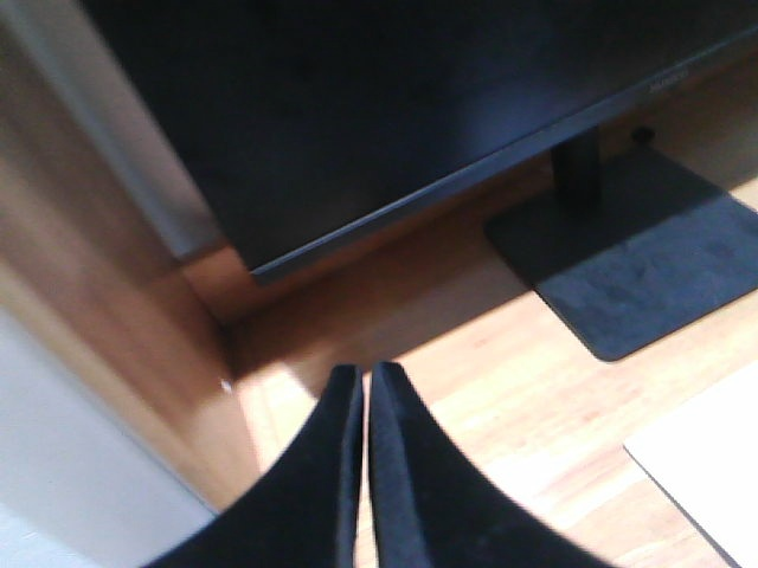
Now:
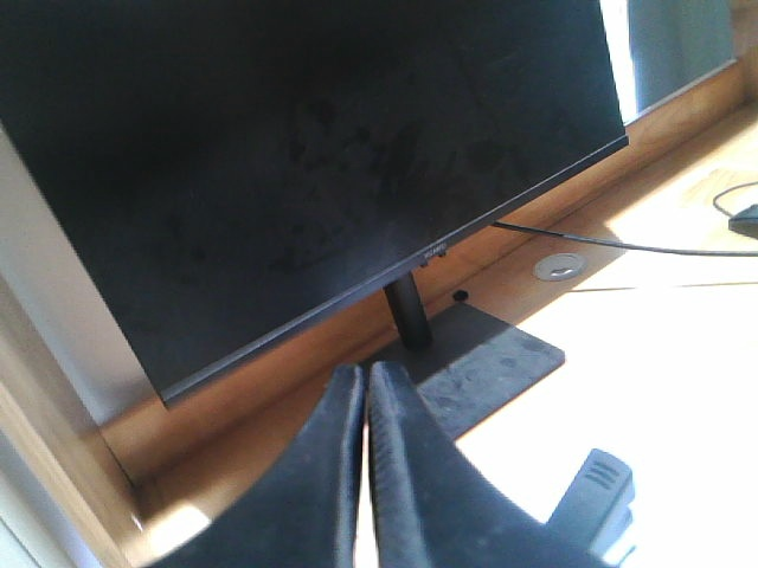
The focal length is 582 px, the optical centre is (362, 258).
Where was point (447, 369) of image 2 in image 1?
[622, 246]
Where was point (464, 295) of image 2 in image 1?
[649, 134]
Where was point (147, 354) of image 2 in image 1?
[229, 215]
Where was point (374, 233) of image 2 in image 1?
[581, 47]
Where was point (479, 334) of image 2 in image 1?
[673, 199]
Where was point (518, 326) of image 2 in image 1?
[734, 193]
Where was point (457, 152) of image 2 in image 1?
out of view
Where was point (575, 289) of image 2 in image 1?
out of view
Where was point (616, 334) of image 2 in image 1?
out of view
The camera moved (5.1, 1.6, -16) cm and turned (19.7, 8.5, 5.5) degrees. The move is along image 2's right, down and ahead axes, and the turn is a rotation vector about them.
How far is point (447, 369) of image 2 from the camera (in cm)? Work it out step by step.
Same point in image 1: (622, 246)
Lens distortion: small
With the camera's turn undone = (622, 246) rotated by (-19.7, -8.5, -5.5) degrees = (540, 427)
Parallax in x = 540 - 447 = 93 px
Pixels from centre = 540 - 362 = 178 px
Depth = (focal length * move right - pixels from centre * move ahead) / parallax = (582 * 5.1 - 178 * (-16)) / 93 = (2968.2 - (-2848)) / 93 = 5816.2 / 93 = 62.5 cm
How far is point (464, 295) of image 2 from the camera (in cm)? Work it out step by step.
Same point in image 1: (649, 134)
Lens distortion: small
With the camera's turn undone = (649, 134) rotated by (-19.7, -8.5, -5.5) degrees = (541, 317)
Parallax in x = 541 - 464 = 77 px
Pixels from centre = 541 - 362 = 179 px
Depth = (focal length * move right - pixels from centre * move ahead) / parallax = (582 * 5.1 - 179 * (-16)) / 77 = (2968.2 - (-2864)) / 77 = 5832.2 / 77 = 75.7 cm
